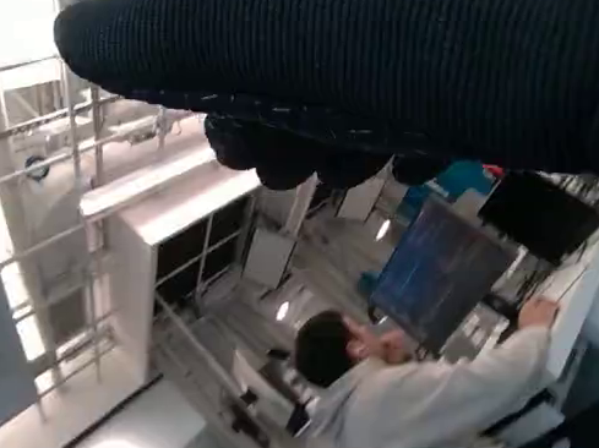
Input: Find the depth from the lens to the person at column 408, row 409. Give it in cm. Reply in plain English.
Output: About 98.6 centimeters from the camera.
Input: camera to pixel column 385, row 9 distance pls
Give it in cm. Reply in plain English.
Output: Estimated at 5.7 centimeters.
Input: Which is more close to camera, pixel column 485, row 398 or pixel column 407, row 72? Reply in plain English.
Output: Pixel column 407, row 72 is closer.
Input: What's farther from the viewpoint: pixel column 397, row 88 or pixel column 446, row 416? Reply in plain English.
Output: Pixel column 446, row 416 sits farther back.
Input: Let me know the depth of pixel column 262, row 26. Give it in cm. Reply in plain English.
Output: Estimated at 6.4 centimeters.
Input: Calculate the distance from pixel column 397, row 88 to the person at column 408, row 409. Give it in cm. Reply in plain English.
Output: Roughly 102.6 centimeters in a straight line.
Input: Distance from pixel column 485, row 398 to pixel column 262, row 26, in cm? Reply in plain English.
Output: Roughly 102.3 centimeters in a straight line.
